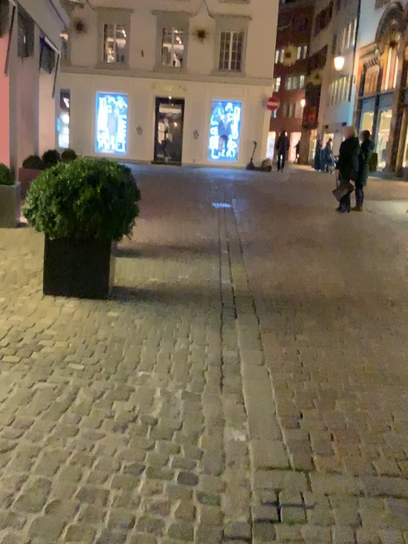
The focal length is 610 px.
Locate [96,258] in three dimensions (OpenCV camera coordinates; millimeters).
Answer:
(-810, -101, 4606)

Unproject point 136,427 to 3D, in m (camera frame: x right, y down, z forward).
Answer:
(-0.30, 0.70, 2.74)

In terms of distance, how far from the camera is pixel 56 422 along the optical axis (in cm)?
269

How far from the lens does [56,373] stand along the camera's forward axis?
323 centimetres

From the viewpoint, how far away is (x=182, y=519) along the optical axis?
2132 mm

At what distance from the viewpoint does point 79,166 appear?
14.7 feet

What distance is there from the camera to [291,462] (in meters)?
2.58

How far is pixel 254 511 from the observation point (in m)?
2.23

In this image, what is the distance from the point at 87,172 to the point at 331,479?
2875 mm

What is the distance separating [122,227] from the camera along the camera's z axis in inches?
186

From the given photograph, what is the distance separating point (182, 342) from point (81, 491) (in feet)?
5.96

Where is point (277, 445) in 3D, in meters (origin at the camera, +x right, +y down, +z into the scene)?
(0.32, 0.77, 2.71)

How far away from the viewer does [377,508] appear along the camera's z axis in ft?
7.46

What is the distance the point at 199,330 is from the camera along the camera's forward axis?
422 cm
